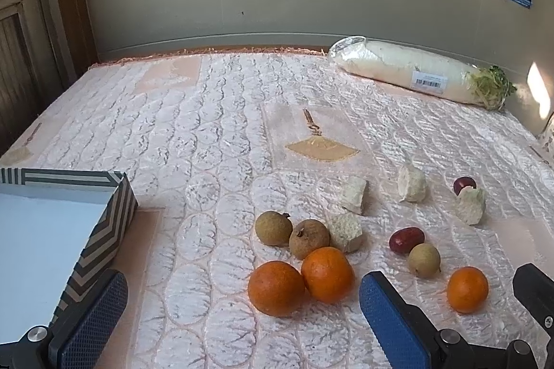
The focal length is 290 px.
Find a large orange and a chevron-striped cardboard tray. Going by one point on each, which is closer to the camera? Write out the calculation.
Large orange: pixel (327, 273), depth ≈ 15.6 cm
Chevron-striped cardboard tray: pixel (14, 245), depth ≈ 20.3 cm
Compare the depths: 15.6 < 20.3
Closer to the camera: large orange
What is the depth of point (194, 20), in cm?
65.2
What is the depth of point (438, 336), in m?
0.07
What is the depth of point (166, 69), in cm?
46.9
